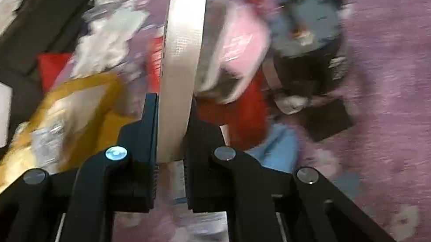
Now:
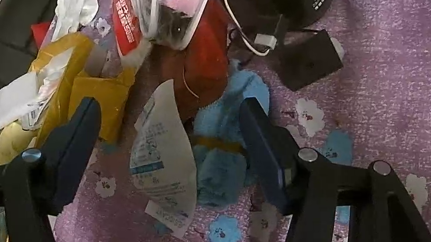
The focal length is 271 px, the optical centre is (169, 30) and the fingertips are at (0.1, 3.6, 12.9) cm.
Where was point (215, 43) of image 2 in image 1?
[257, 101]
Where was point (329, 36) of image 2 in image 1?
[344, 102]
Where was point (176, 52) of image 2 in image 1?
[218, 104]
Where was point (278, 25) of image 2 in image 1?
[306, 90]
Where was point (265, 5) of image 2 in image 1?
[298, 73]
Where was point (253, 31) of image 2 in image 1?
[287, 93]
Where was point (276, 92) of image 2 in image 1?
[301, 142]
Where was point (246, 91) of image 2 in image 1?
[280, 141]
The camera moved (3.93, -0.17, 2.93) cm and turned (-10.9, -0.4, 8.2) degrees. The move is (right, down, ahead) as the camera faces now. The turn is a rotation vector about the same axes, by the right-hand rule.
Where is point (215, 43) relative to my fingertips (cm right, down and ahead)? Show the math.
Same point in image 1: (257, 101)
Lens distortion: too large to triangulate
Depth ≈ 14.4 cm
Right of the camera = (x − centre x) × depth / focal length = (215 − 169) × 14.4 / 271 = 2.4 cm
Down from the camera = (y − centre y) × depth / focal length = (43 − 30) × 14.4 / 271 = 0.7 cm
From the fingertips = (right, down, depth) − fingertips = (2.4, 0.7, 14.4) − (0.1, 3.6, 12.9) = (2.3, -2.9, 1.5) cm
Between the fingers? no
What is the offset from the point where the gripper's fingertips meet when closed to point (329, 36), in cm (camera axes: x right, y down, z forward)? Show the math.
Same point in image 1: (344, 102)
Lens distortion: too large to triangulate
Depth ≈ 12.9 cm
Right of the camera ≈ 8.6 cm
Down from the camera ≈ 0.3 cm
From the fingertips = (right, down, depth) − fingertips = (8.6, 0.3, 12.9) − (0.1, 3.6, 12.9) = (8.5, -3.3, 0.0) cm
Between the fingers? no
